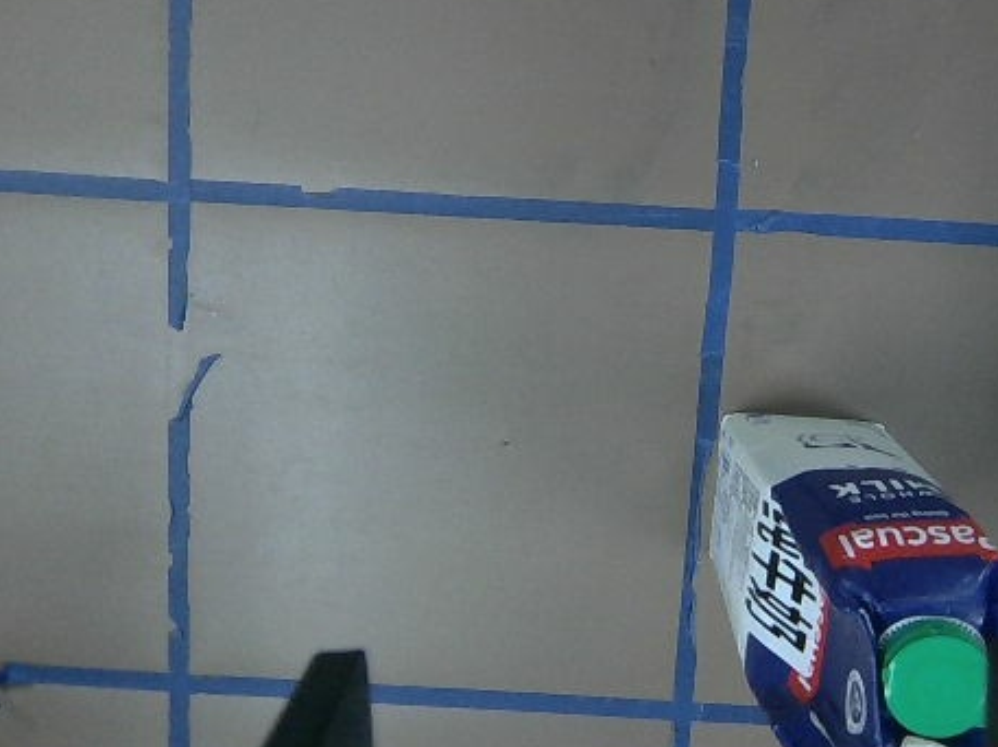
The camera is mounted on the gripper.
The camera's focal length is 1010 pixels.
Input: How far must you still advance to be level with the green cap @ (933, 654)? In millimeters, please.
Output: The green cap @ (933, 654) is 119 mm ahead.
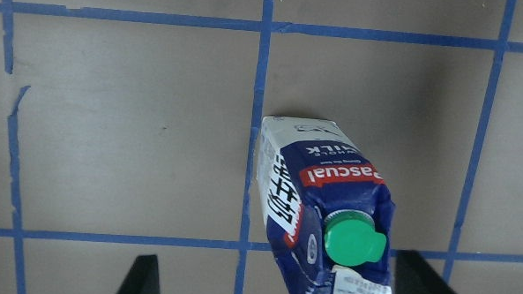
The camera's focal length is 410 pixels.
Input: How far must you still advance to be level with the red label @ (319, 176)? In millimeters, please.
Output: The red label @ (319, 176) is 100 mm ahead.
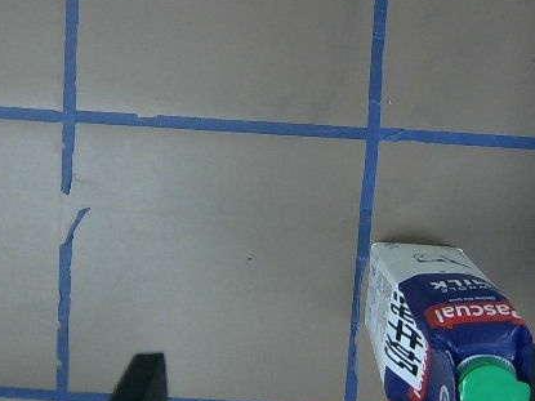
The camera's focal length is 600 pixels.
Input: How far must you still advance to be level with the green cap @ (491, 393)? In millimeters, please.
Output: The green cap @ (491, 393) is 137 mm ahead.
